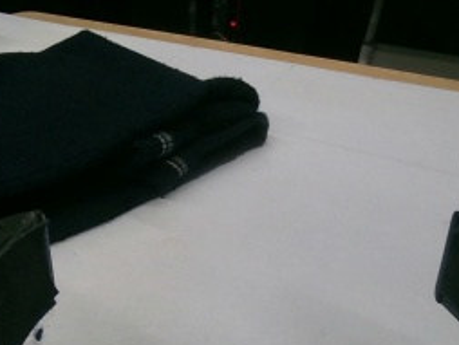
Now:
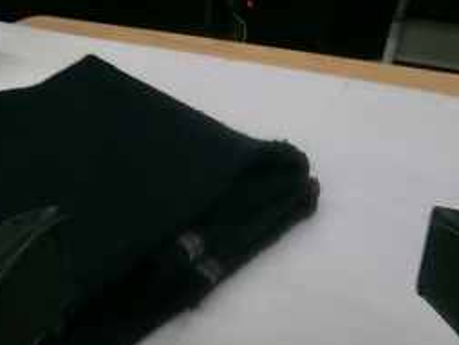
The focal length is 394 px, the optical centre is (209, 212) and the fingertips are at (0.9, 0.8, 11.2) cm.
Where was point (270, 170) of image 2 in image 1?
[227, 100]
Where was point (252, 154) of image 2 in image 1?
[214, 82]
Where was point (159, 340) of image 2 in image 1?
[139, 214]
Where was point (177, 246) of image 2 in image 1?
[154, 138]
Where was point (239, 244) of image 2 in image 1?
[203, 149]
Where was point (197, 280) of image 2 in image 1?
[168, 170]
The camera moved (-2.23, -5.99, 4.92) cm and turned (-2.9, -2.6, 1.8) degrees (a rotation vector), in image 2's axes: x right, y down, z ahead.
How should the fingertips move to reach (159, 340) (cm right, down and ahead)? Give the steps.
Same point in image 1: (139, 214)
Lens distortion: small
With the camera's turn undone = (139, 214) rotated by (2.9, 2.6, -1.8) degrees = (157, 196)
Parallax in y = 196 − 340 = -144 px
Pixels from centre = 196 − 212 = -16 px
Depth = (focal length × move down − pixels from centre × move ahead) ÷ parallax = (394 × (-5.99) − (-16) × 4.92) ÷ (-144) = (-2360.06 − (-78.72)) ÷ (-144) = -2281.34 ÷ (-144) = 15.8 cm
Right of the camera = (x − centre x) × depth ÷ focal length = (159 − 209) × 15.8 ÷ 394 = -2.0 cm
Down from the camera = (y − centre y) × depth ÷ focal length = (340 − 212) × 15.8 ÷ 394 = 5.1 cm
From the fingertips = (right, down, depth) − fingertips = (-2.0, 5.1, 15.8) − (0.9, 0.8, 11.2) = (-2.9, 4.3, 4.6) cm
Would the fingertips close on that exact spot? no
